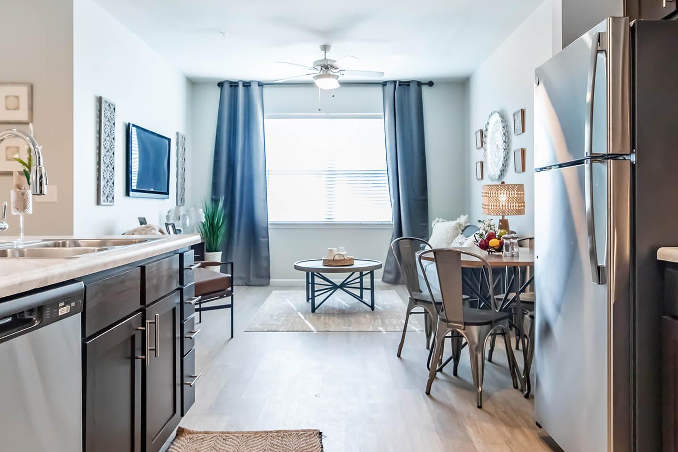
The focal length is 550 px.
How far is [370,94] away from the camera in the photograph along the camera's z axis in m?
7.18

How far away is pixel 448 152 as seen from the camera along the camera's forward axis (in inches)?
283

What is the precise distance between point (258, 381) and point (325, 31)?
3.20 m

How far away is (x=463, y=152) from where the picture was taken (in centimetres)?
718

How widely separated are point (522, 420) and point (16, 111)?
3.90 metres

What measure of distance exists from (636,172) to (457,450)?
135 cm

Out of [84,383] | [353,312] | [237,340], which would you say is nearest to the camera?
[84,383]

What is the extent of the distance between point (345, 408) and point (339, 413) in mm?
83

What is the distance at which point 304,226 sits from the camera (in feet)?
23.8

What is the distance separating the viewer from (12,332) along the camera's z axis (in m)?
1.14

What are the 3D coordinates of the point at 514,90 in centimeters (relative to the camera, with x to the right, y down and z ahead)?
(163, -126, 508)

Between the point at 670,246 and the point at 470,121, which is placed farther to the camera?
the point at 470,121

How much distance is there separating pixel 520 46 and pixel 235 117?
3648 millimetres

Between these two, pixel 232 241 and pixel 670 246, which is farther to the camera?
pixel 232 241

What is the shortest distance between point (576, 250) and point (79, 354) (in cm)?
170

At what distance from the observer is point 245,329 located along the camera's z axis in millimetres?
4663

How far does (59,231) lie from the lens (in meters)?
3.96

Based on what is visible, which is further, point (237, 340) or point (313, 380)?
point (237, 340)

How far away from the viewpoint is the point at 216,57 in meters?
5.84

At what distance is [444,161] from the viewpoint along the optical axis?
720 cm

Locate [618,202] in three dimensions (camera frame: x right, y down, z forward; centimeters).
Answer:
(95, -8, 188)

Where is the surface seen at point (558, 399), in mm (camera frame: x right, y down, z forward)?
(897, 706, 2287)

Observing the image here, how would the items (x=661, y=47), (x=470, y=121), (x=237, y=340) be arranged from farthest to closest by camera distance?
(x=470, y=121) > (x=237, y=340) > (x=661, y=47)
